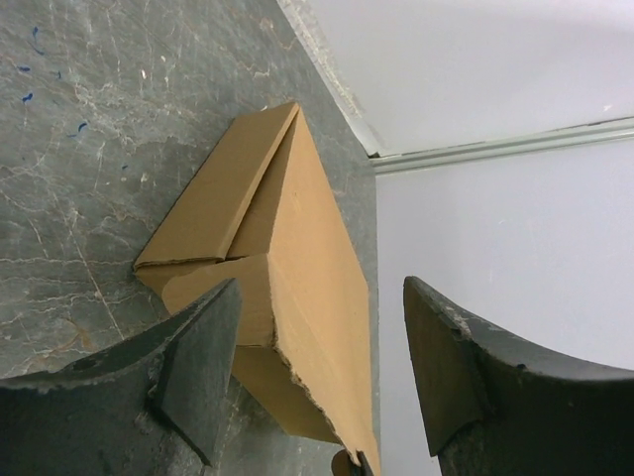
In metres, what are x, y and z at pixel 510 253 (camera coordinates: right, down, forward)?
(0.373, 0.032, 0.766)

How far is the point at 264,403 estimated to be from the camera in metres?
0.324

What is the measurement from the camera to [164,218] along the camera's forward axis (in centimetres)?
25.7

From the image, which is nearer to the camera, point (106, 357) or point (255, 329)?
point (106, 357)

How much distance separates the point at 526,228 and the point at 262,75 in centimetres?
61.3

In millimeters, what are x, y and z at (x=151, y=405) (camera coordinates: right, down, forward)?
(-33, 32, 73)

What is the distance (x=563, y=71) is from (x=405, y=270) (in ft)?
1.470

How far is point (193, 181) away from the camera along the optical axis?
27.8 centimetres

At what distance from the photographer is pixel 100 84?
219mm

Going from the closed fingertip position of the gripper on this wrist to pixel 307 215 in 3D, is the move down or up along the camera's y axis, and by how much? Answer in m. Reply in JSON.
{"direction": "up", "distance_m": 0.035}

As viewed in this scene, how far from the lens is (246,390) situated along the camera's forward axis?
0.329 meters

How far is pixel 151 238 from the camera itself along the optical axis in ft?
0.801

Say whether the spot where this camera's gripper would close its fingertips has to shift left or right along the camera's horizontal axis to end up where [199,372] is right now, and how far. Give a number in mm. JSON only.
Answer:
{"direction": "left", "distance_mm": 30}

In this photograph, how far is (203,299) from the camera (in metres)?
0.121

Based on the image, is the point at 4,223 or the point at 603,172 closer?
the point at 4,223

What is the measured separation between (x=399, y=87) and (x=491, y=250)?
37.5 cm

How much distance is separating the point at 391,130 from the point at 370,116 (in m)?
0.073

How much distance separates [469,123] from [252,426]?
0.665m

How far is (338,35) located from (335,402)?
47.3 centimetres

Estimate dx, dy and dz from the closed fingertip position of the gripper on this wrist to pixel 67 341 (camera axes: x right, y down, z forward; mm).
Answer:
(-124, 32, 40)

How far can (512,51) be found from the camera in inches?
21.85

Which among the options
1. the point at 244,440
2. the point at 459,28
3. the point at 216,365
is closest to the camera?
the point at 216,365

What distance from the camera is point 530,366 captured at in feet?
0.223

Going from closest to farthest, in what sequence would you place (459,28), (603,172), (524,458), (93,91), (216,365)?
1. (524,458)
2. (216,365)
3. (93,91)
4. (459,28)
5. (603,172)

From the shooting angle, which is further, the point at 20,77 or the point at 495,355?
the point at 20,77

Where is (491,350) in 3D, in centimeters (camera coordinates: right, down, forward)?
(3.5, 2.3, 8.0)

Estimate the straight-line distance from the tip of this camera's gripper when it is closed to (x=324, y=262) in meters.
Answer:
0.165
